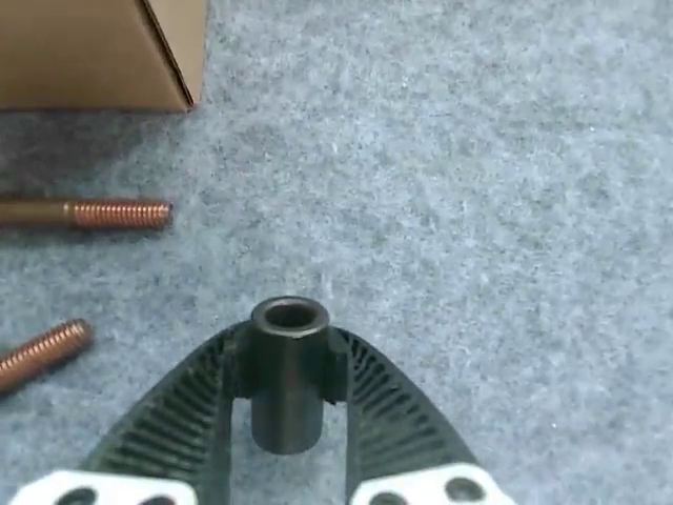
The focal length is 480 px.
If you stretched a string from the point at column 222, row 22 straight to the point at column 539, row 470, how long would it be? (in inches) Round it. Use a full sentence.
The real-world distance between the point at column 222, row 22 and the point at column 539, row 470 is approximately 7 inches.
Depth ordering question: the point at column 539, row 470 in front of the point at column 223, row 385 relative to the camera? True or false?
false
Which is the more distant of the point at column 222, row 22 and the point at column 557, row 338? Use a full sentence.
Between the point at column 222, row 22 and the point at column 557, row 338, the object deeper in the scene is the point at column 222, row 22.
